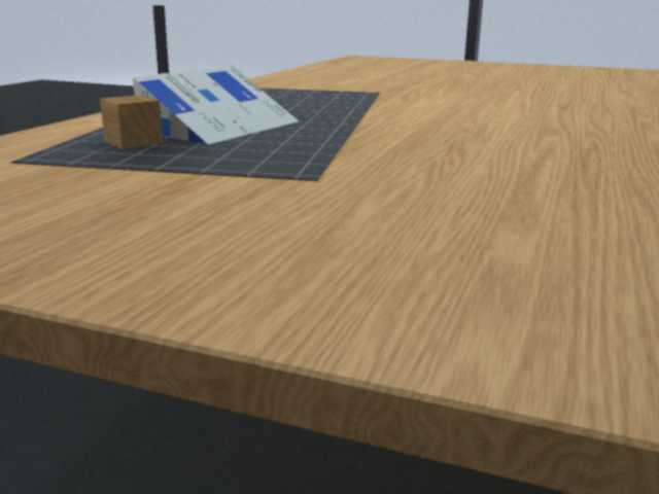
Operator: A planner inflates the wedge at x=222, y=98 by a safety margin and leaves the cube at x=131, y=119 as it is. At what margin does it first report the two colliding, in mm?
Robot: 10 mm
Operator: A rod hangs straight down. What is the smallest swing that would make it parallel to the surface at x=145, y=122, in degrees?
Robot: 0°
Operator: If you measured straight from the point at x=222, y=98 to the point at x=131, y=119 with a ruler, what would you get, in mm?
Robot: 133 mm
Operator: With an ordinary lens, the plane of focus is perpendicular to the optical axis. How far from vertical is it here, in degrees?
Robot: 21°
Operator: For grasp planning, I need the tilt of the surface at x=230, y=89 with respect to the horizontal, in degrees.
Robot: 30°
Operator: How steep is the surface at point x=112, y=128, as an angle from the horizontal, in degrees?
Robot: 90°
